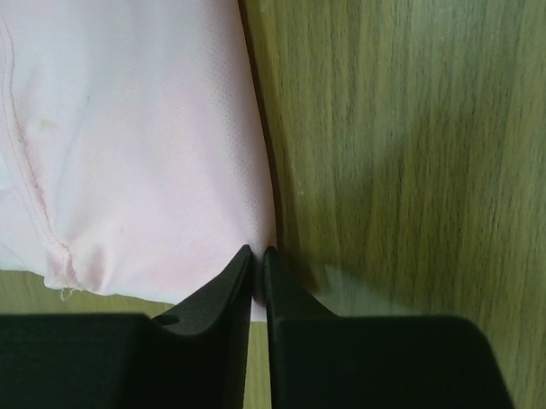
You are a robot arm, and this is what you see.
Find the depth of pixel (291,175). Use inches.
5.7
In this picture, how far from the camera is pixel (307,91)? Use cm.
13.1
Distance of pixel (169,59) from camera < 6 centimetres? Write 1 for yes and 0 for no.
0
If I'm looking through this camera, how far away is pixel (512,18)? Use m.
0.093
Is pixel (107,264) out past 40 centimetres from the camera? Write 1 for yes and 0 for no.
0
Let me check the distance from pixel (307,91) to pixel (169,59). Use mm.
60
